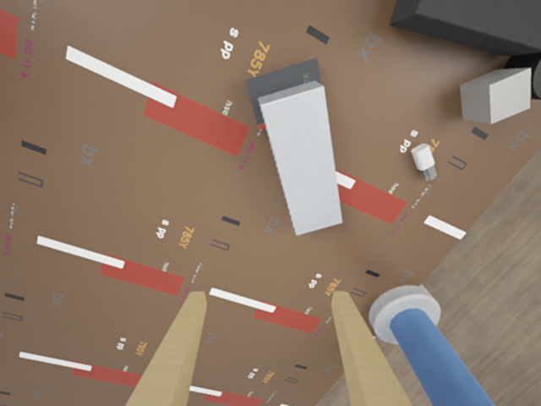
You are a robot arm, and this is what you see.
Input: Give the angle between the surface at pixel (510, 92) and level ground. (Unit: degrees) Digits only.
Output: 0
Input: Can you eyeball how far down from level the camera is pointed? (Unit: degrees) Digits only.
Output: 65
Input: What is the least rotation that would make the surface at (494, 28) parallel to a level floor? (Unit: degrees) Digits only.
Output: 0
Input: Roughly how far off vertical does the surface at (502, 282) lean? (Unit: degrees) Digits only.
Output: 0
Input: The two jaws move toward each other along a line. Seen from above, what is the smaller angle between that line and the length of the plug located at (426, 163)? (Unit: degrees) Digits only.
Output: 58
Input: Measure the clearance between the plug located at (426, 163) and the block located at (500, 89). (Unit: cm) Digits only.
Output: 4
